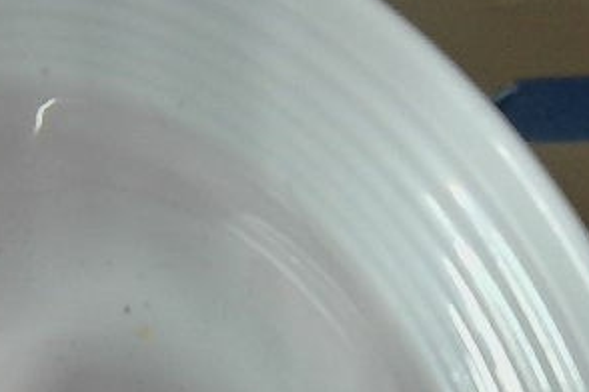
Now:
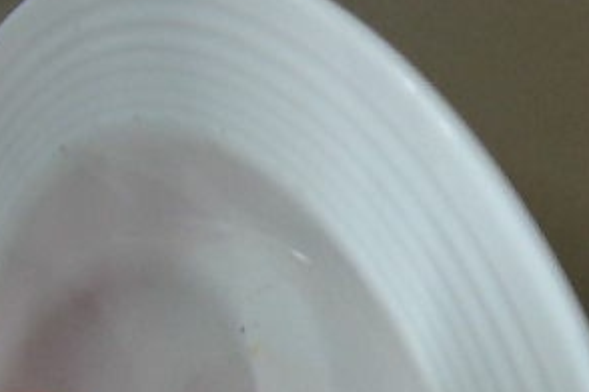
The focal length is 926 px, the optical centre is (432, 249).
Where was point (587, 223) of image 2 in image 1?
out of view
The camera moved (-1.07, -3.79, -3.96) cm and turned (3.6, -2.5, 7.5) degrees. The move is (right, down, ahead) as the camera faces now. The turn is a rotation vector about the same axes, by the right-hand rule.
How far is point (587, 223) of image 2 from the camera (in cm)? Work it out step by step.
Same point in image 1: out of view, so can't triangulate
Depth by eye ~ 17.7 cm
